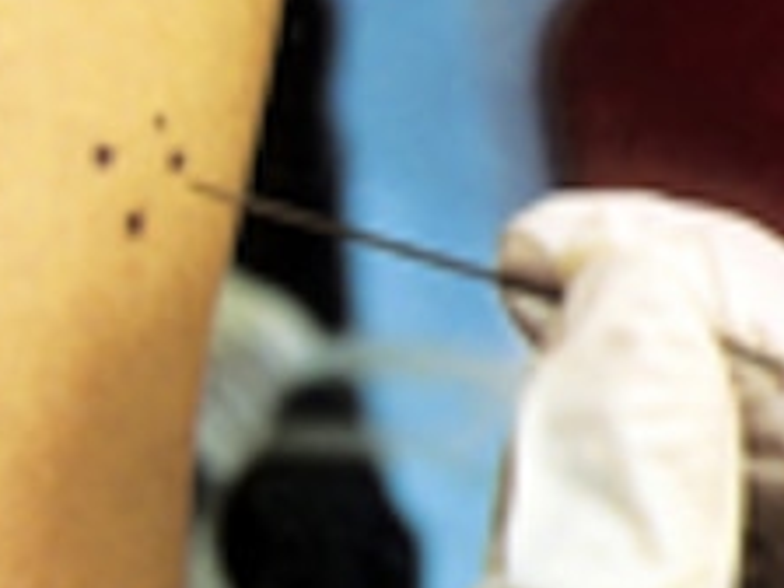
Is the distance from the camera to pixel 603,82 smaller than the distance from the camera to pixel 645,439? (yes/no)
No
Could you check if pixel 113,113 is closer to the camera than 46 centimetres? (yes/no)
Yes
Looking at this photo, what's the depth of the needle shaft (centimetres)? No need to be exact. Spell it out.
Thirty centimetres
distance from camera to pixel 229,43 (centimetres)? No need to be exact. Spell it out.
Twenty-nine centimetres
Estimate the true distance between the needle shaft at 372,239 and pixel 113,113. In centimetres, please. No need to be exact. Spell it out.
Three centimetres
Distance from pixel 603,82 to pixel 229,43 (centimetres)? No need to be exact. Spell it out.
Four centimetres
